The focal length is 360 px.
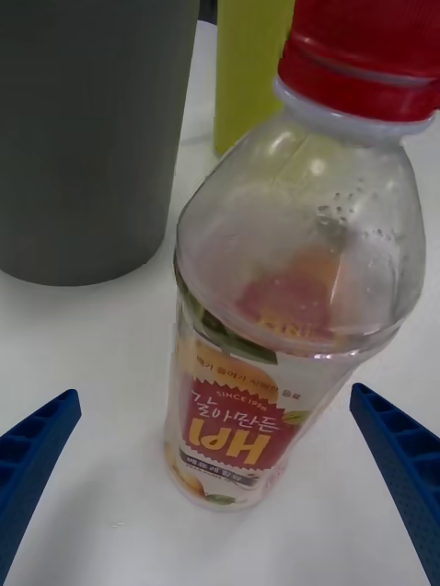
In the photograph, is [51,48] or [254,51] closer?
[51,48]

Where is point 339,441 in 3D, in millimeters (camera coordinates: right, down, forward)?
(72, 90, 218)

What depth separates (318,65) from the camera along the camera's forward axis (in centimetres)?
6.2

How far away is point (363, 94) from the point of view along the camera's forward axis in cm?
6.1

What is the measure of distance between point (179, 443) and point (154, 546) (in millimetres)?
62

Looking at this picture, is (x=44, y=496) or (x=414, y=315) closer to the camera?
(x=44, y=496)

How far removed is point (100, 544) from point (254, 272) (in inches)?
6.54

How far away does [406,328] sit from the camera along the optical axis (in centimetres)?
28.8

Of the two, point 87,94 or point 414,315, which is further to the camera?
point 414,315

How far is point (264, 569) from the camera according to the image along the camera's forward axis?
0.557 feet

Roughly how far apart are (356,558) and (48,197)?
258 millimetres

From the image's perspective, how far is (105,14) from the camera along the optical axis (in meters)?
0.156

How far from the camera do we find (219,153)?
45.1cm

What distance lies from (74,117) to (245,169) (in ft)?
0.475

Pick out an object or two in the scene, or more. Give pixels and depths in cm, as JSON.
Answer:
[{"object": "bottle", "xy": [294, 276], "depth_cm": 7.7}]

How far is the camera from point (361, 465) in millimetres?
209

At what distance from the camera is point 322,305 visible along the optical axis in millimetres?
78

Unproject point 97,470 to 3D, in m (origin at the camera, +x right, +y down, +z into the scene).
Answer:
(-0.066, 0.095, 0.191)
